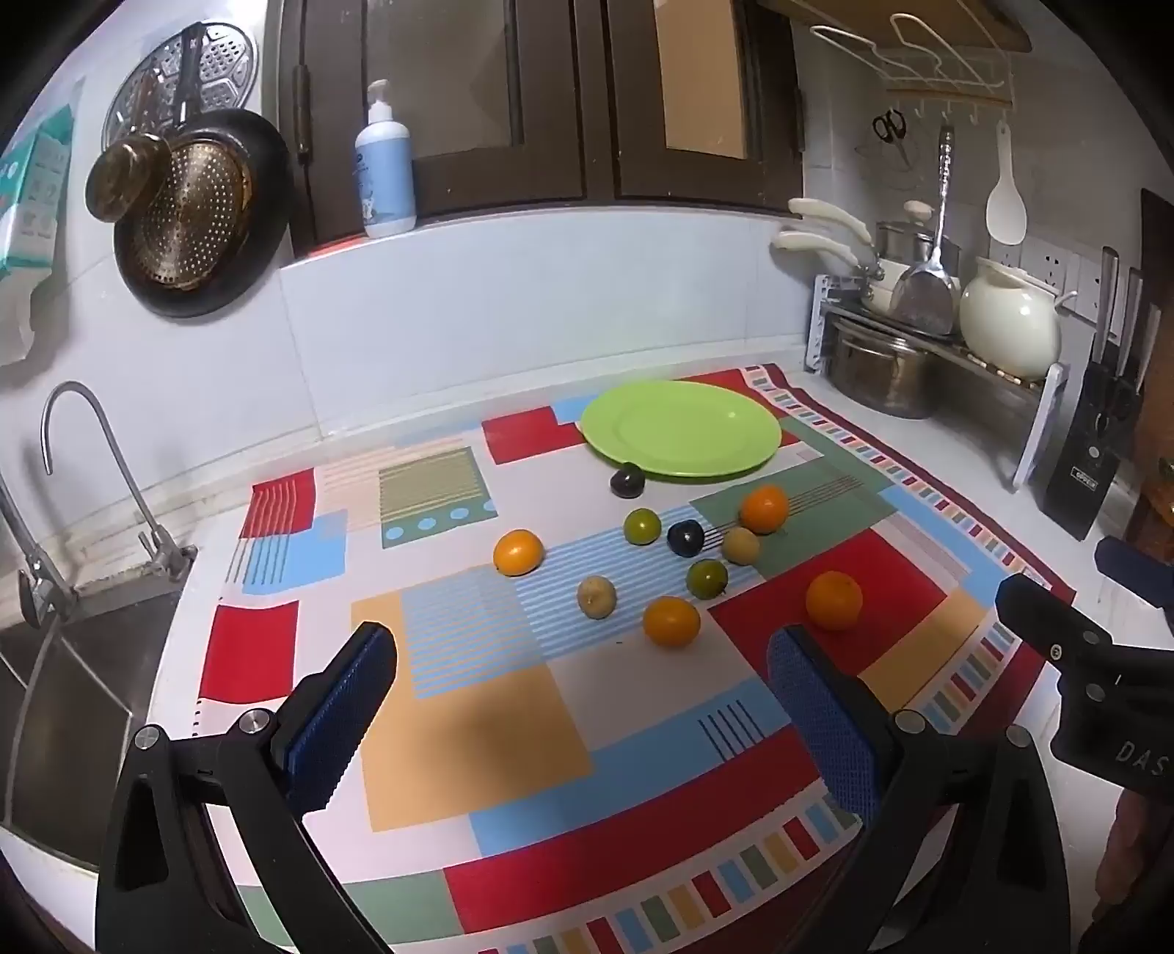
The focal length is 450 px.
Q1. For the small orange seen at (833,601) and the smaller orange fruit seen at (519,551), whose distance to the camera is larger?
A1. the smaller orange fruit

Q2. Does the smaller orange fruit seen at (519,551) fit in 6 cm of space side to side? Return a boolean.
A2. true

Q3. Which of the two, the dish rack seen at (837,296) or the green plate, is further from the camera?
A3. the dish rack

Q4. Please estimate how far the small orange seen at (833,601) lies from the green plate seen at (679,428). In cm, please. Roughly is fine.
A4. around 28 cm

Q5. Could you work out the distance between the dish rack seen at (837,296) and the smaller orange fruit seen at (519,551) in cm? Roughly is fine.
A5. around 62 cm

